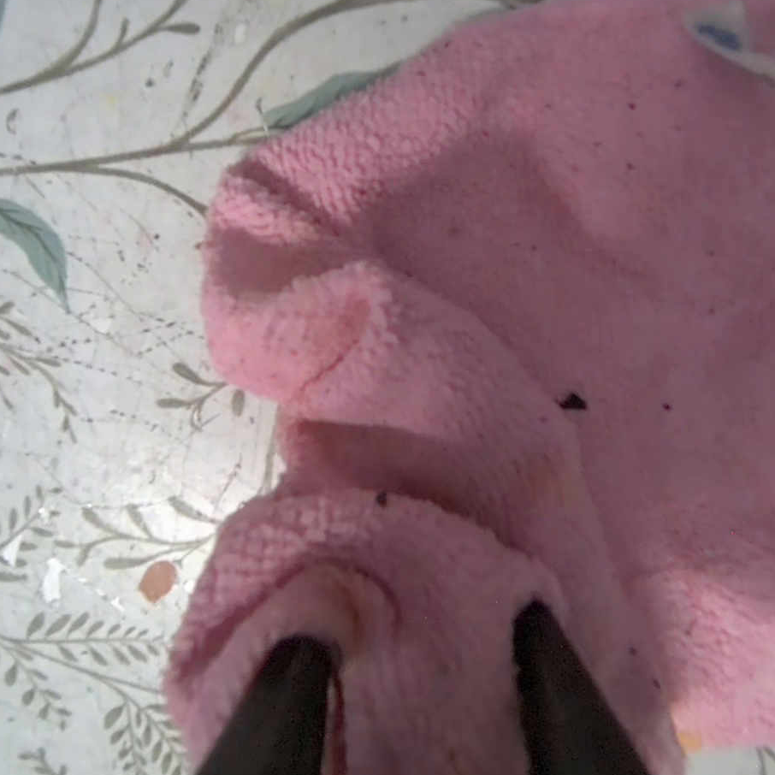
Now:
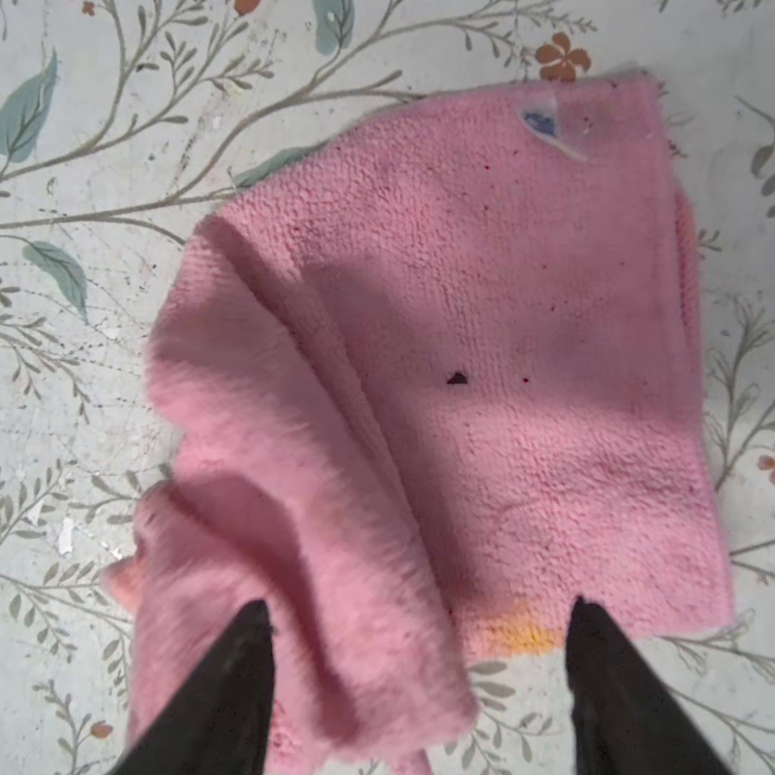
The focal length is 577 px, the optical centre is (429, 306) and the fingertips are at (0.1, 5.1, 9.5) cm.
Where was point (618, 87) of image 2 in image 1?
out of view
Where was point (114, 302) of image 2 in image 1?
[103, 284]
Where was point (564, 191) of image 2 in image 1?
[755, 143]
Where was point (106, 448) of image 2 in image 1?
[99, 474]
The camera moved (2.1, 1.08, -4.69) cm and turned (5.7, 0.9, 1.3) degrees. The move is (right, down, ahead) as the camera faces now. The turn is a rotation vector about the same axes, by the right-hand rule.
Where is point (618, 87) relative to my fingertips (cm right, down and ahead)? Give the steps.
Same point in image 1: out of view, so can't triangulate
Estimated depth ≈ 16.0 cm
Right of the camera ≈ 5.3 cm
Down from the camera ≈ -5.7 cm
Offset = (right, down, depth) − fingertips = (5.3, -5.7, 16.0) − (0.1, 5.1, 9.5) = (5.2, -10.8, 6.5) cm
Would the fingertips close on that exact spot? no
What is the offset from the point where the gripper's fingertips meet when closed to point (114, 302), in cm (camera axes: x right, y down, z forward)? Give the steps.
Same point in image 1: (103, 284)
Lens distortion: small
With the camera's turn undone = (103, 284) rotated by (-5.7, -0.9, -1.3) degrees = (91, 349)
Parallax in y = 349 − 302 = 47 px
Pixels from centre = 349 − 306 = 43 px
Depth = (focal length × move down − pixels from centre × move ahead) / parallax = (577 × 1.08 − 43 × (-4.69)) / 47 = (623.16 − (-201.67)) / 47 = 824.83 / 47 = 17.5 cm
Right of the camera = (x − centre x) × depth / focal length = (114 − 429) × 17.5 / 577 = -9.6 cm
Down from the camera = (y − centre y) × depth / focal length = (302 − 306) × 17.5 / 577 = -0.1 cm
Offset = (right, down, depth) − fingertips = (-9.6, -0.1, 17.5) − (0.1, 5.1, 9.5) = (-9.7, -5.2, 8.0) cm
Would the fingertips close on that exact spot? no
